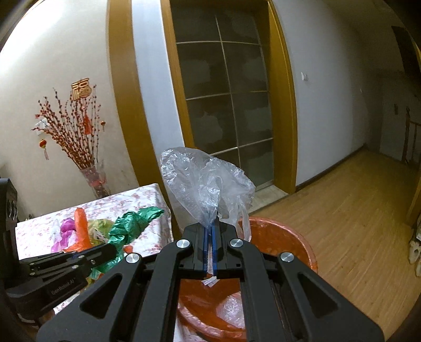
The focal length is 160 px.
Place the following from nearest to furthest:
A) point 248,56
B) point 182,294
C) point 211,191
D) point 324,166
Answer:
1. point 211,191
2. point 182,294
3. point 248,56
4. point 324,166

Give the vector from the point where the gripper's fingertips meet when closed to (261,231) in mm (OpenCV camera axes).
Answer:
(120, 108, 226)

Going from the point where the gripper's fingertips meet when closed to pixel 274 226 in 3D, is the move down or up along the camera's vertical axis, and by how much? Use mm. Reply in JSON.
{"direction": "down", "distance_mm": 89}

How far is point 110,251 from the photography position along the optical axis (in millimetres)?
141

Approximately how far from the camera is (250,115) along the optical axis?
145.7 centimetres

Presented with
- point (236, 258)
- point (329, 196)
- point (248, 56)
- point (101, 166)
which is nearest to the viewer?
point (236, 258)

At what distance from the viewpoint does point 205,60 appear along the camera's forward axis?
44.69 inches

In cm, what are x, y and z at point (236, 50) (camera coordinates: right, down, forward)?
(24.5, -110.7, 118.3)

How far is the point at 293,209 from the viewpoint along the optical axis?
54.76 inches

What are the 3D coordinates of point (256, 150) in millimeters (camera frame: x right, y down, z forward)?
(472, -204, 1612)

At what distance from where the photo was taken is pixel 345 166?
1.88 m

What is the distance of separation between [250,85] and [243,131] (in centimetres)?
45.8

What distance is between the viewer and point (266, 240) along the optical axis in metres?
0.36

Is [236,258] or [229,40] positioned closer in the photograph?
[236,258]

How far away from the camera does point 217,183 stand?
12.2cm

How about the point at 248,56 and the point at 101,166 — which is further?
the point at 248,56

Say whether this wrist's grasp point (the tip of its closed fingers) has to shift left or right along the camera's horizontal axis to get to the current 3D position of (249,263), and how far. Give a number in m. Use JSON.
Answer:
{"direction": "right", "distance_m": 0.017}

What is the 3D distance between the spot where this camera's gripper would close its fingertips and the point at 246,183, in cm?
3.9

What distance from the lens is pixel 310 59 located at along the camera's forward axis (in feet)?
3.81

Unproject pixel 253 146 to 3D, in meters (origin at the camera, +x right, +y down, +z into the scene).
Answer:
(0.434, -0.248, 1.582)

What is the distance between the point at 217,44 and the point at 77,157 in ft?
4.47

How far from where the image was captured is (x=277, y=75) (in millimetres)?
1230

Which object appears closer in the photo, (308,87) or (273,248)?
(273,248)

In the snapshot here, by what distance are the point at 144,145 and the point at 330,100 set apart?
2.06m

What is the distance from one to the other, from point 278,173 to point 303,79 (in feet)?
3.45

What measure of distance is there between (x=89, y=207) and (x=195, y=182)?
0.64 metres

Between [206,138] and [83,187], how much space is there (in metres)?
1.07
